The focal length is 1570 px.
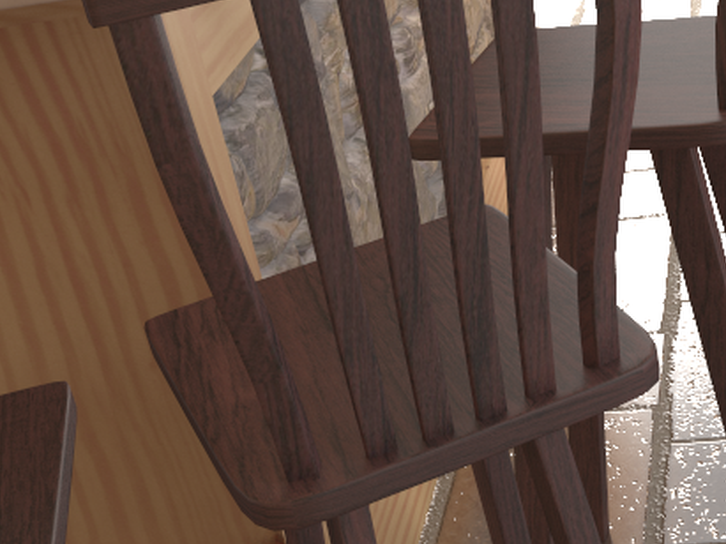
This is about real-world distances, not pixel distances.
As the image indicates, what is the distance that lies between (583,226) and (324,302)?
1.21 feet

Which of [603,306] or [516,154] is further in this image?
[603,306]

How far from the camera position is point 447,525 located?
2657 mm

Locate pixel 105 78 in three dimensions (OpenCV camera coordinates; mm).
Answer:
(-287, -216, 1766)

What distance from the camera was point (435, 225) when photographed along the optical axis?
1663 millimetres

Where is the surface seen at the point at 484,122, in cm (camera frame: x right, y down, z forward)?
(15, -18, 191)

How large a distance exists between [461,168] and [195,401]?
41cm

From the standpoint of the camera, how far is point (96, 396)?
197cm

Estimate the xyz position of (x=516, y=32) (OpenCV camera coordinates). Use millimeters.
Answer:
(110, -171, 1114)

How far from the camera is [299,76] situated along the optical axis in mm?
1070

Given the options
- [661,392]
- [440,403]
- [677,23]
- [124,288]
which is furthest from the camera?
[661,392]

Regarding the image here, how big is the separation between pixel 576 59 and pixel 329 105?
22.7 inches

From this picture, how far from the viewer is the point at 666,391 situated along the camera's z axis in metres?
2.88

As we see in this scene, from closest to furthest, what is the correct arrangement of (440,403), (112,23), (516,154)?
(112,23)
(516,154)
(440,403)

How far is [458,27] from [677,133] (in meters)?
0.74

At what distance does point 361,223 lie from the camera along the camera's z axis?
2.62 m

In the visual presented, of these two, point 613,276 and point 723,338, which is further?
point 723,338

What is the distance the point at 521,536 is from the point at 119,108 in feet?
2.16

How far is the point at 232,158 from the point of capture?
6.96 ft

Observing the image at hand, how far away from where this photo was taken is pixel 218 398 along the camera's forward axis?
4.68 feet

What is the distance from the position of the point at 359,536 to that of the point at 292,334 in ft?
0.73

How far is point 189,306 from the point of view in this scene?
1614 mm

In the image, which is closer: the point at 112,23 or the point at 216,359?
the point at 112,23
